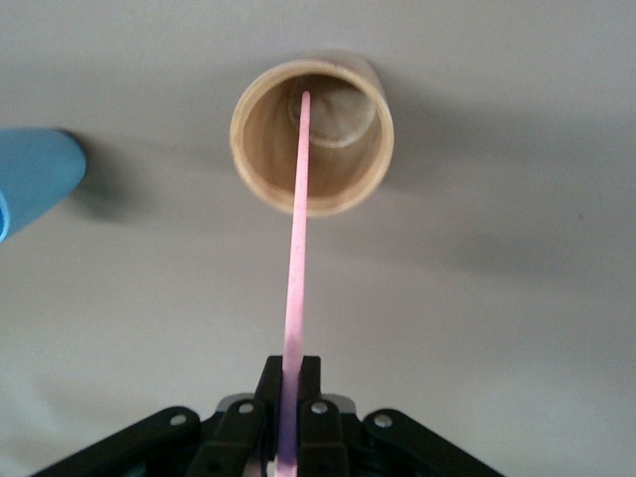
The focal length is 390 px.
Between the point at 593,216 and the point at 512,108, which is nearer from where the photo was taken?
the point at 512,108

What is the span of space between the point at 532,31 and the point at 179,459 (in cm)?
32.3

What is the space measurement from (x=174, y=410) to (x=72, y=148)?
312 millimetres

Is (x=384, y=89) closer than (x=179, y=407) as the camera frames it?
No

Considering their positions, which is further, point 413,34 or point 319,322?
point 319,322

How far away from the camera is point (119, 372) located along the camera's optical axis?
1.615 feet

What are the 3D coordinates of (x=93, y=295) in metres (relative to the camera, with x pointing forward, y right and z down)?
(0.433, -0.257, 0.063)

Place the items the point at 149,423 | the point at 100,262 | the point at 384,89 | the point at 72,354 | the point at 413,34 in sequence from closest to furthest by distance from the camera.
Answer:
the point at 149,423, the point at 413,34, the point at 384,89, the point at 100,262, the point at 72,354

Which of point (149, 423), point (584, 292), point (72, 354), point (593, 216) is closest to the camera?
point (149, 423)

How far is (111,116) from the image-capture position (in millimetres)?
331

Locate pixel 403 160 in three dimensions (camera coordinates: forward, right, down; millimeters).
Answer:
(322, 70, -67)

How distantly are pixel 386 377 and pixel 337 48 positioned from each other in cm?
34.8

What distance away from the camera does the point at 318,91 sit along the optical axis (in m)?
0.296

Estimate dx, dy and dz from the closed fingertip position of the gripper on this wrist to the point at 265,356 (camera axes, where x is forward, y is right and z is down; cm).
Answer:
(28.6, -5.3, 7.6)

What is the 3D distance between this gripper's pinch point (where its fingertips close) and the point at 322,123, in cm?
20.9

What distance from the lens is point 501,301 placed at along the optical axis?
378 mm

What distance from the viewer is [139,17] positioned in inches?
11.45

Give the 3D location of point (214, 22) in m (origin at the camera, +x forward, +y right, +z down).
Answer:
(0.287, -0.080, -0.164)

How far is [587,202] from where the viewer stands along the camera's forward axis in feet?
1.054

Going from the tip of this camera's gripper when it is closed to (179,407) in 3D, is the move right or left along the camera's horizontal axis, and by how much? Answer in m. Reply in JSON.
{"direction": "left", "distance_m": 0.031}

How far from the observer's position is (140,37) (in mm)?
297

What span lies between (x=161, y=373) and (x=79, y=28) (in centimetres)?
38.3

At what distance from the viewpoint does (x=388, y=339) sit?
41.8cm

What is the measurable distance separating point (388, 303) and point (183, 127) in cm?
25.6

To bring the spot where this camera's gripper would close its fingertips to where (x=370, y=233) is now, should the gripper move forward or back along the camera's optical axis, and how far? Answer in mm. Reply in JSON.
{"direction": "forward", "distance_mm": 194}

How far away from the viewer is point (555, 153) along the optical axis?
306 millimetres

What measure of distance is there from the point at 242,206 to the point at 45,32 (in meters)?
0.206
